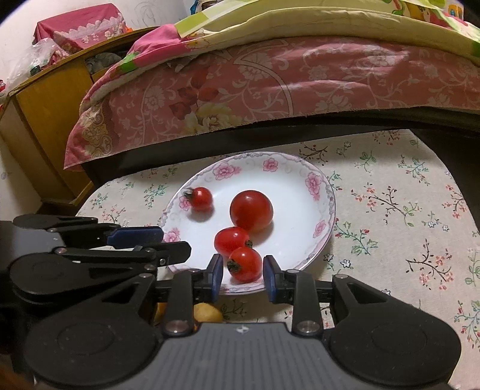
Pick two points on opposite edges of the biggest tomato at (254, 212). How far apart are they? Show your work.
Physical size: about 4.3 cm
Edge pixels: (232, 200), (271, 222)
Size in the image = sqrt((271 - 232)^2 + (222 - 200)^2) = 45 px
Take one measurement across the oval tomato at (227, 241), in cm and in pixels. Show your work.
Physical size: about 3.3 cm
Edge pixels: (215, 249), (245, 230)
Size in the image = sqrt((245 - 215)^2 + (249 - 230)^2) = 36 px
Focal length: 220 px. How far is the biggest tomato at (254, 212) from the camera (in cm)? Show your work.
Depth = focal length * physical size / size in the image = 220 * 4.3 / 45 = 21.0 cm
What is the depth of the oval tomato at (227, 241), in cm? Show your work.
Depth = focal length * physical size / size in the image = 220 * 3.3 / 36 = 20.2 cm
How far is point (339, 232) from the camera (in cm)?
20.9
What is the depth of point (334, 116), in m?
0.259
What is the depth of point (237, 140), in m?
0.313
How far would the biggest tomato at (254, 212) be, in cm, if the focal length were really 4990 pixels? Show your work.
Depth = focal length * physical size / size in the image = 4990 * 4.3 / 45 = 476.8 cm
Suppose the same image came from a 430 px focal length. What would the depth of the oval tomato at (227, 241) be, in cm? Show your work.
Depth = focal length * physical size / size in the image = 430 * 3.3 / 36 = 39.4 cm
